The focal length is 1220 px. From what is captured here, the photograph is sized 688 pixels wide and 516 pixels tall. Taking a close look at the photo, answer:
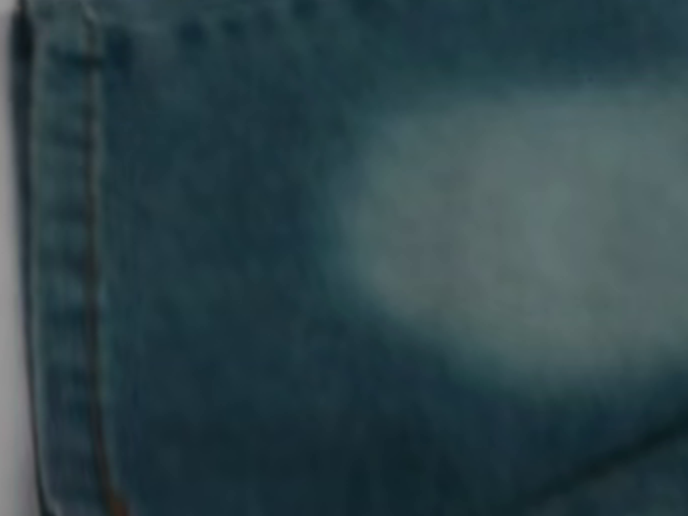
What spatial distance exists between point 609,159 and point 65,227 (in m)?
0.150

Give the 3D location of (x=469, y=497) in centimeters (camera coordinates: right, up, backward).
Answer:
(2.9, -5.6, -28.7)

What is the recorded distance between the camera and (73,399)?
290mm

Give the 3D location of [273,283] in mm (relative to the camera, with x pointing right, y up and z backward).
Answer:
(-18, -6, -312)

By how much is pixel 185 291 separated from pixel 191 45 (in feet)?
0.274

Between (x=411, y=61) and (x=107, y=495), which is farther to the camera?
(x=411, y=61)

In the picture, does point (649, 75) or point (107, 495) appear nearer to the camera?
point (107, 495)

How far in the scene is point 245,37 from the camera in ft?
1.169

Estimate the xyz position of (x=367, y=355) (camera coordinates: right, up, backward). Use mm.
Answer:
(6, -24, -304)

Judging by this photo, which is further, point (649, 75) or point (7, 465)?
point (649, 75)

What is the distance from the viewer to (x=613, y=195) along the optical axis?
13.29 inches

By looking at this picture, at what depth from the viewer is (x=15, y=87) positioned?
0.340m

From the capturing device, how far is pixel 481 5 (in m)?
0.369

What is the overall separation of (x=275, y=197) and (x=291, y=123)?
1.03 inches

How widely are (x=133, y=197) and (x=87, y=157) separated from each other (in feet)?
0.060

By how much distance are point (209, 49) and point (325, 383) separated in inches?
4.42

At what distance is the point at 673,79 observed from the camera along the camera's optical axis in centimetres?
36.1

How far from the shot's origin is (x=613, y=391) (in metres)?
0.305

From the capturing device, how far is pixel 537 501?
0.287 m

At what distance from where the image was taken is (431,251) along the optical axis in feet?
1.058

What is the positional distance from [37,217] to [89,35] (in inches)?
2.50
